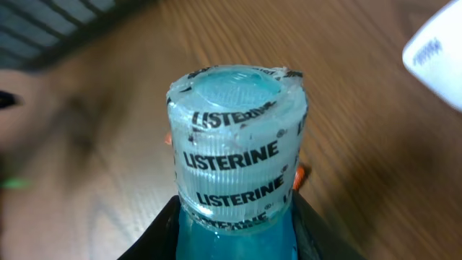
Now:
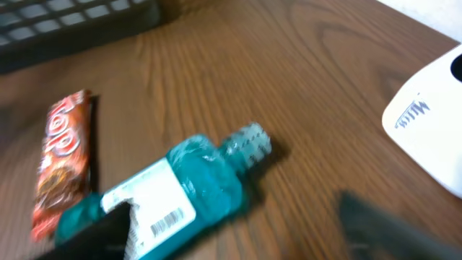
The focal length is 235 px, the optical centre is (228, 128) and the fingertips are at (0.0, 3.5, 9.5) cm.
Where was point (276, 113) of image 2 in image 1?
[310, 62]
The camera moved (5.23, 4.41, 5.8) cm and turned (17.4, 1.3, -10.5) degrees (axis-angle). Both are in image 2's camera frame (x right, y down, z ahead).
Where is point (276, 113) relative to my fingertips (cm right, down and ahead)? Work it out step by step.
In image 1: (310, 62)
Lens distortion: small
Without the rotation = (310, 62) rotated by (-17.4, -1.3, 10.5) degrees = (306, 150)
Parallax in y = 150 - 113 = 37 px
Pixels from centre = 150 - 128 = 22 px
Depth = (focal length * move down - pixels from centre * move ahead) / parallax = (235 * 4.41 - 22 * 5.8) / 37 = (1036.35 - 127.6) / 37 = 908.75 / 37 = 24.6 cm
Right of the camera = (x - centre x) * depth / focal length = (276 - 228) * 24.6 / 235 = 5.0 cm
Down from the camera = (y - centre y) * depth / focal length = (113 - 128) * 24.6 / 235 = -1.6 cm
From the fingertips = (right, down, depth) - fingertips = (5.0, -1.6, 24.6) - (0.0, 3.5, 9.5) = (5.0, -5.1, 15.1) cm
Between the fingers? no
